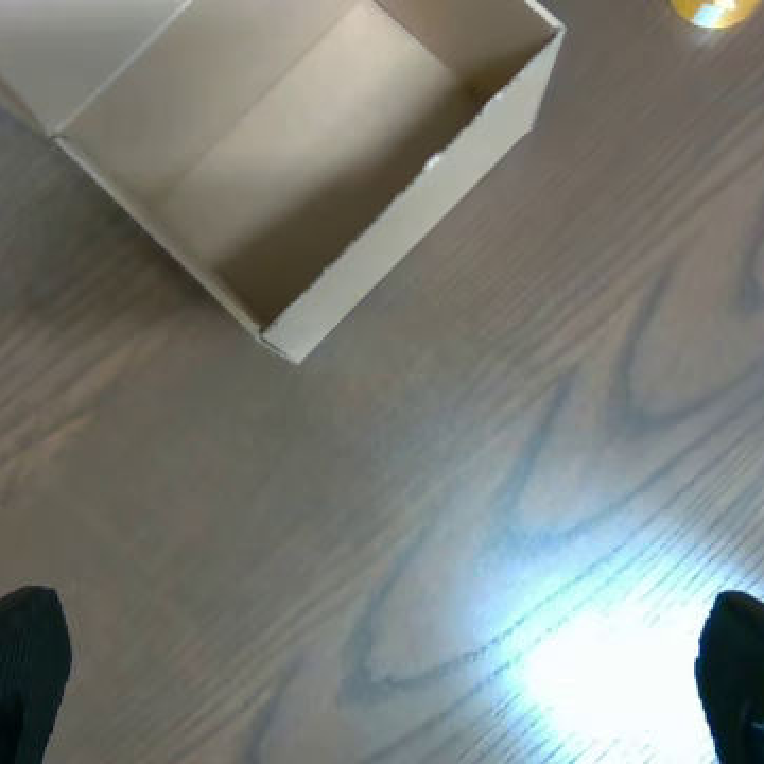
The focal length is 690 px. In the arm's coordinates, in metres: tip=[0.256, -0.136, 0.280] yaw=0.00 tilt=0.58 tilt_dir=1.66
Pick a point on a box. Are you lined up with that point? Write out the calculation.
Box: at (289, 126)
Going straight down, the gripper lands at: (402, 505)
Offset right in the image ≈ -0.068 m
Offset up in the image ≈ 0.221 m
Image right, in the arm's axes = (cos(yaw), sin(yaw)) = (cos(0.00), sin(0.00)) = (1.000, 0.000)
Image up, in the arm's axes = (-sin(yaw), cos(yaw)) = (0.000, 1.000)
Move = offset right · image right + offset up · image up = -0.068 · (1.000, 0.000) + 0.221 · (0.000, 1.000) = (-0.068, 0.221) m
New position = tip + move = (0.256, -0.136) + (-0.068, 0.221) = (0.188, 0.085) m
Length of the move = √((-0.068)² + 0.221²) = 0.231 m
Lined up (within 0.02 m)? 0.231 ≥ 0.02, so no
